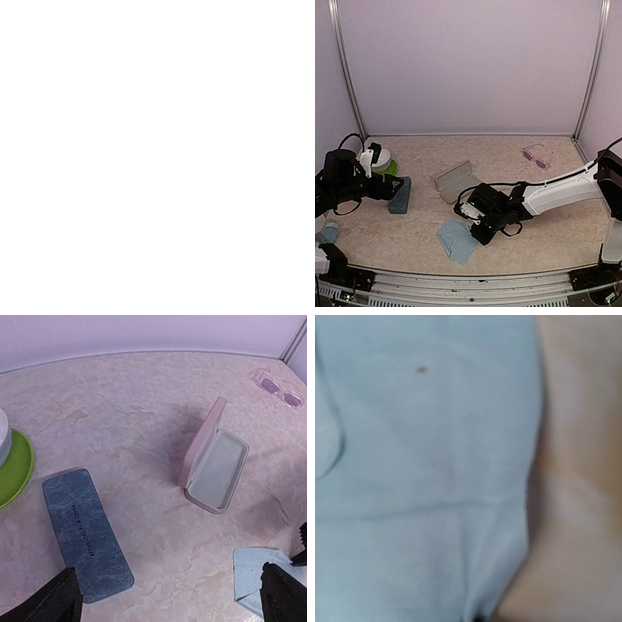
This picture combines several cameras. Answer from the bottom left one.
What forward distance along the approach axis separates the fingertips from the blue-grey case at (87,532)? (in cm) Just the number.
12.2

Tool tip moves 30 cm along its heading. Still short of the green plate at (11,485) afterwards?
no

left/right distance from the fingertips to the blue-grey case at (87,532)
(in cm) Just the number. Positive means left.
9.2

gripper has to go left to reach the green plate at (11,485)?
yes

